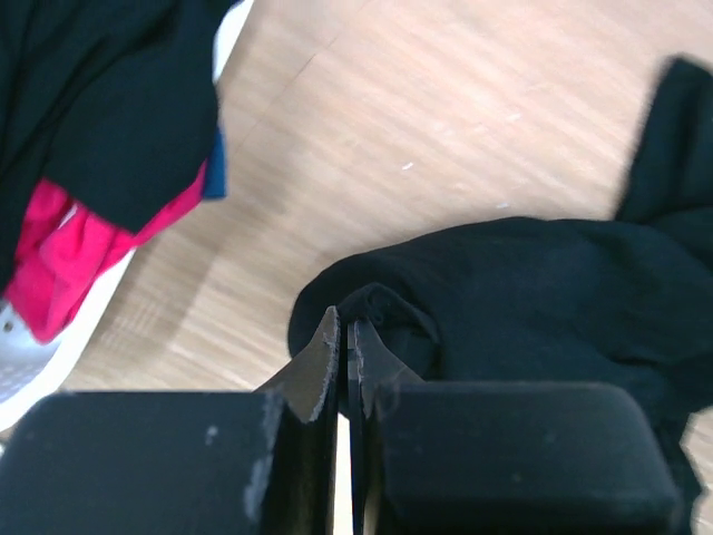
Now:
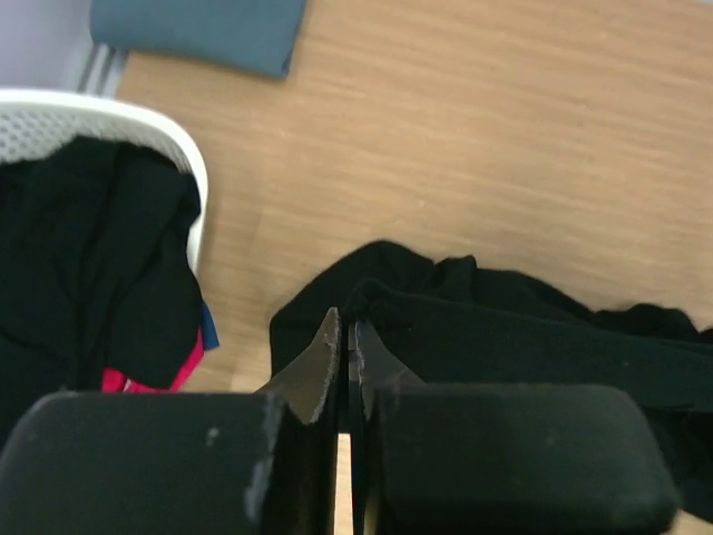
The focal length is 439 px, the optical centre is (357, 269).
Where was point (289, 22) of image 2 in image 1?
out of view
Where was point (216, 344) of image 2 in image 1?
[221, 195]
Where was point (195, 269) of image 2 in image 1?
[216, 77]
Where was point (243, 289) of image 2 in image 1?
[260, 149]
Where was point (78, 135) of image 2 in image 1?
out of view
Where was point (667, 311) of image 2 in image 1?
out of view
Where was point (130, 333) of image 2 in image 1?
[95, 133]
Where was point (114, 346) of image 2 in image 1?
[62, 147]
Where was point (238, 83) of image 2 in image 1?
out of view
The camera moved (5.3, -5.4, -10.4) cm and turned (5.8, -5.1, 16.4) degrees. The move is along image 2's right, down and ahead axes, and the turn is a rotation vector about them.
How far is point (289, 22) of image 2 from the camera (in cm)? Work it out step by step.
In image 1: out of view, so can't triangulate
Depth ≈ 44.1 cm
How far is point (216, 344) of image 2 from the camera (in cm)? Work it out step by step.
In image 1: (221, 195)
Lens distortion: small
Corrected for the turn = (221, 195) rotated by (-5.8, 5.1, -16.4) degrees = (255, 275)
Parallax in y = 275 - 344 = -69 px
Pixels from centre = 275 - 269 = 6 px
Depth = (focal length * move down - pixels from centre * move ahead) / parallax = (439 * (-5.4) - 6 * (-10.4)) / (-69) = (-2370.6 - (-62.4)) / (-69) = -2308.2 / (-69) = 33.5 cm
